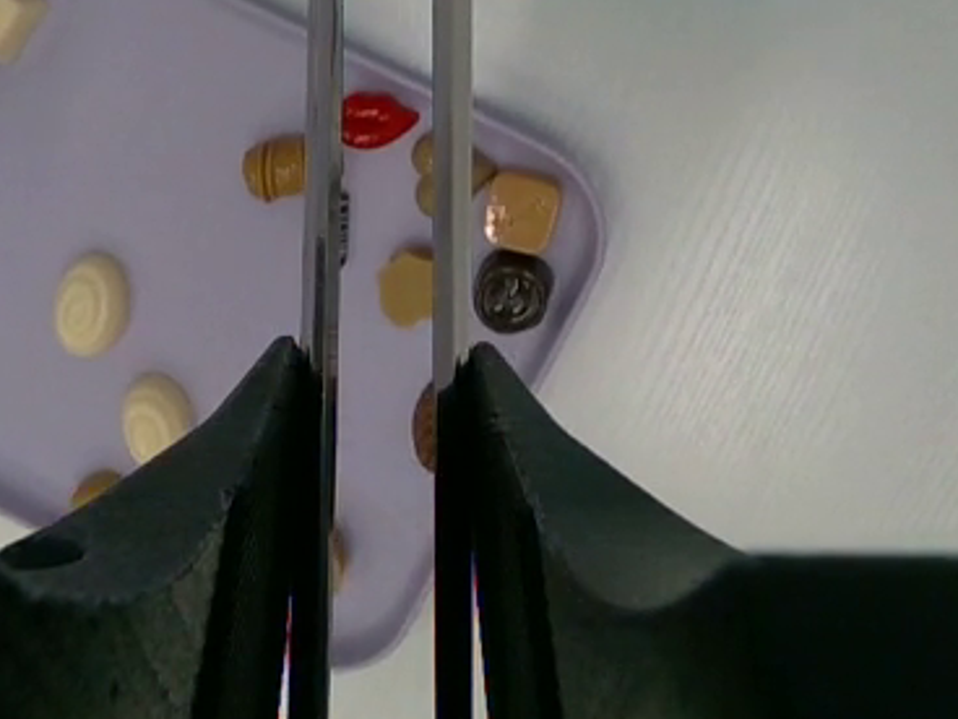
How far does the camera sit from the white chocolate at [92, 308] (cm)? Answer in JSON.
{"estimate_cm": 36.6}
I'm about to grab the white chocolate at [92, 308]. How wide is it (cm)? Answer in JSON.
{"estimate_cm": 2.6}
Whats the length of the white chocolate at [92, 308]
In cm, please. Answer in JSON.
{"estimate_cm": 3.7}
